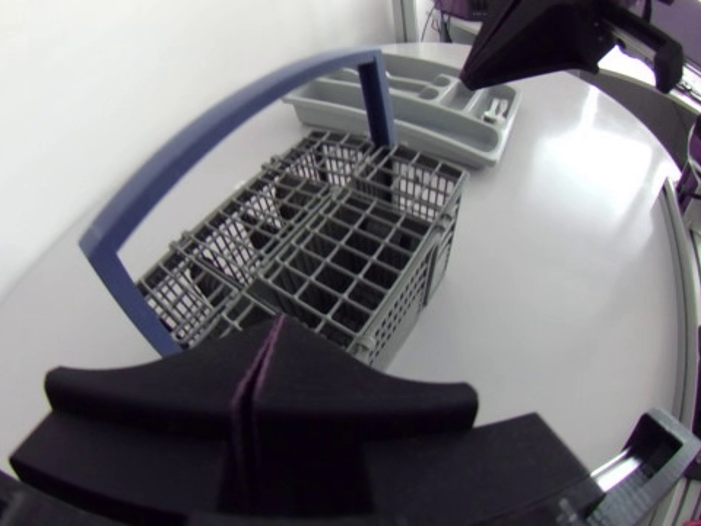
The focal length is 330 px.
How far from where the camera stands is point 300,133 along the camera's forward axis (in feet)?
1.69

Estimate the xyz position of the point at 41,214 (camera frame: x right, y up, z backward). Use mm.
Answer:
(-525, 75, -380)

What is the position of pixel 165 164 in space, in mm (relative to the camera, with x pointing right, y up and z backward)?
(-65, 35, -101)

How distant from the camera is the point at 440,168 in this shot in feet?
0.76

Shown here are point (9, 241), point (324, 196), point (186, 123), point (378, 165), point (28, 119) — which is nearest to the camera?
point (324, 196)

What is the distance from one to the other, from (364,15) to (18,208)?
4.039 feet

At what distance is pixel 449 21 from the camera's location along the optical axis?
1085 millimetres

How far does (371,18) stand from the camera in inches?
40.47

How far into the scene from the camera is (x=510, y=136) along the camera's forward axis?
46.2 centimetres

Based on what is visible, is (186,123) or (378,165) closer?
(378,165)

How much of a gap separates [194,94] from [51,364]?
58.6 centimetres

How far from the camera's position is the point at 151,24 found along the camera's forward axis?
415mm

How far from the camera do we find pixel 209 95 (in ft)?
2.01

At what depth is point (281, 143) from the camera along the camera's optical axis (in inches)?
19.68

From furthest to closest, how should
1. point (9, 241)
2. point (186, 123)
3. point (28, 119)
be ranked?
point (186, 123) → point (9, 241) → point (28, 119)

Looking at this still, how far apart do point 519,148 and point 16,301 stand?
0.85 meters

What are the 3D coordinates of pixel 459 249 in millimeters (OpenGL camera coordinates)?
(115, 13, -336)

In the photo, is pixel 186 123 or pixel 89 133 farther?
pixel 186 123

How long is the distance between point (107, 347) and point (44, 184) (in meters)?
0.34

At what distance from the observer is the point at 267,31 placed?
67.0 cm

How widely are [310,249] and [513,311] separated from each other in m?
0.21

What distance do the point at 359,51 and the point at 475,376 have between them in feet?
0.83

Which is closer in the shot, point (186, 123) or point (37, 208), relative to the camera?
point (37, 208)
